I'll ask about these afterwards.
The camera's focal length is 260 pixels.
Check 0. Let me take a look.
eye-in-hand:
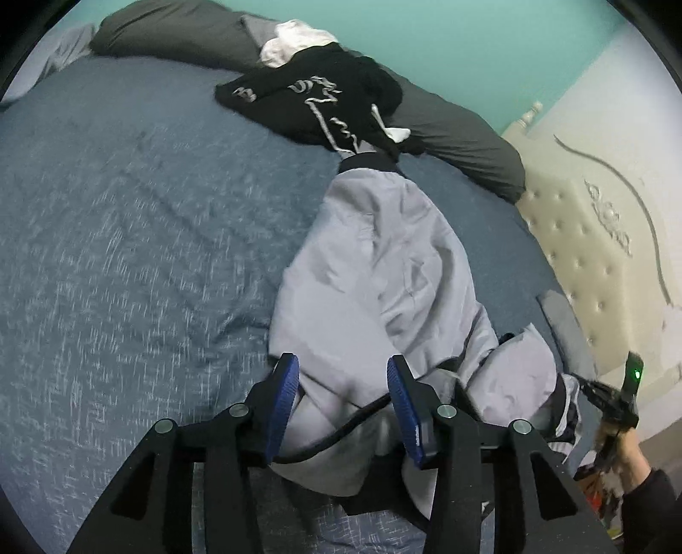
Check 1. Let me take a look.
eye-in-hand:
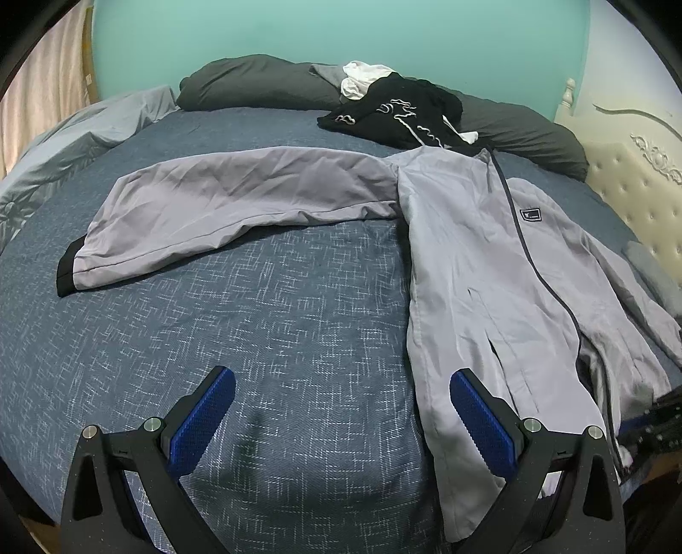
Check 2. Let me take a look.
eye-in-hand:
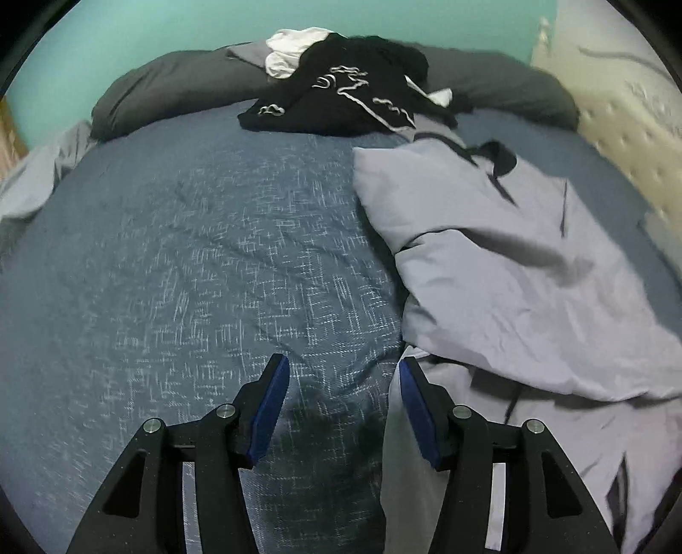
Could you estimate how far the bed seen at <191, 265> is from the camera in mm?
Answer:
220 mm
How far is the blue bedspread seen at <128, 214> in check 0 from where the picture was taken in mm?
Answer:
199 mm
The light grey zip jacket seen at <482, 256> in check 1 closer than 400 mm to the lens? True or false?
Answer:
true
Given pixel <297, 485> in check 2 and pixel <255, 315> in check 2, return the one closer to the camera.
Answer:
pixel <297, 485> in check 2
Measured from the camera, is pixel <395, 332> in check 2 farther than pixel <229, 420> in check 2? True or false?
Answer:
true
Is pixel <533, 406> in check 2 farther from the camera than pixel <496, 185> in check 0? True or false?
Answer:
false
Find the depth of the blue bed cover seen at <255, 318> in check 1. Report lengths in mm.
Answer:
205 mm
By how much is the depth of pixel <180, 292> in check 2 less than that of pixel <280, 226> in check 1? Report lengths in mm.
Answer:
85 mm
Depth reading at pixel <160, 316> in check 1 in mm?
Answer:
186 mm
